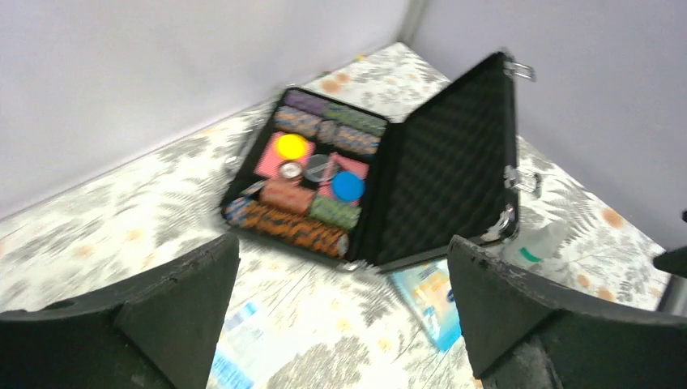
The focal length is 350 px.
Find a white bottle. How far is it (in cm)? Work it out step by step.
Position in the image: (533, 247)
Edge pixels: (530, 231), (542, 258)
Apparent span = √((542 - 530)² + (258 - 231)²) = 30 px
True span ≈ 4.2 cm
Depth = focal length · true span / apparent span = 350 · 4.2 / 30 = 49.0 cm
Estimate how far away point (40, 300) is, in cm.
40.3
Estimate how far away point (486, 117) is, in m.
0.43
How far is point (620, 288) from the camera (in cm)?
57.1
